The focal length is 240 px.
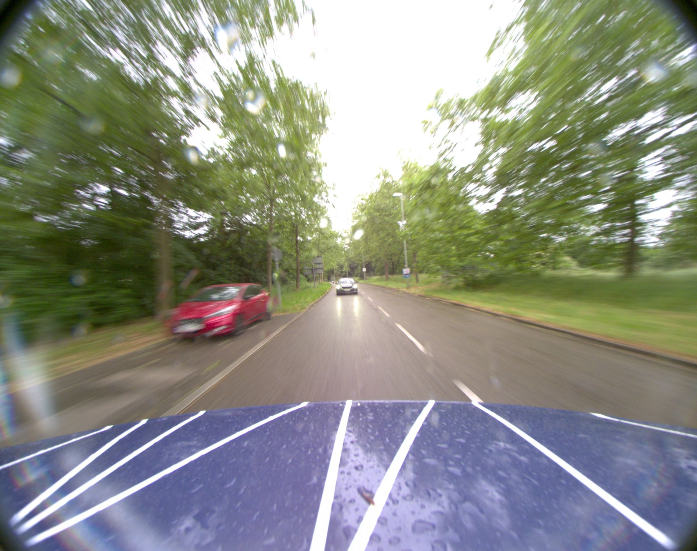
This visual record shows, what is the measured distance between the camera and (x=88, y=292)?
29.7 ft

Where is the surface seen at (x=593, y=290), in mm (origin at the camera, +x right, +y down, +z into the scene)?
(8592, 420, 8634)

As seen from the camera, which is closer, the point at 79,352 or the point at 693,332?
the point at 693,332

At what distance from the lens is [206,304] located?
22.0 ft

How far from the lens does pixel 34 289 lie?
26.3ft

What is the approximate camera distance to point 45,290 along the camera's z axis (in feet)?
27.0

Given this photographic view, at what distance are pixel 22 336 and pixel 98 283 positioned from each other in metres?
3.66

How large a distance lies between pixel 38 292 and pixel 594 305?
18290mm

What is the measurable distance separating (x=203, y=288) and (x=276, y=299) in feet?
25.2

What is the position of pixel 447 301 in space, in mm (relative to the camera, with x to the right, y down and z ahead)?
(4991, 1178, 12525)

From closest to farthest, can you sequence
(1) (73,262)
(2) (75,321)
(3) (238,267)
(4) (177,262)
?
1. (2) (75,321)
2. (4) (177,262)
3. (1) (73,262)
4. (3) (238,267)

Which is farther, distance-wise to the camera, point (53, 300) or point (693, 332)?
point (53, 300)

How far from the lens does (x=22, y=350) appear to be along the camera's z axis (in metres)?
6.37

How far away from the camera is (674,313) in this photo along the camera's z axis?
5949 mm

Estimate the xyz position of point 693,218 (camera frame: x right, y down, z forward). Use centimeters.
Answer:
(1112, -192, 792)

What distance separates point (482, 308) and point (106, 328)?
48.3 feet

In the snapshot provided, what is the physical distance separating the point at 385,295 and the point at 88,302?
15.6m

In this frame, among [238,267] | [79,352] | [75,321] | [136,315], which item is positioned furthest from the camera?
[238,267]

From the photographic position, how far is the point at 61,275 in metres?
8.81

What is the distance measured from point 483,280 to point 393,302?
20.1 feet

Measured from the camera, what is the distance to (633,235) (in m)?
11.0

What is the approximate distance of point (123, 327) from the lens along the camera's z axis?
9.84 meters

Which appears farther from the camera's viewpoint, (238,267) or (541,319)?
(238,267)
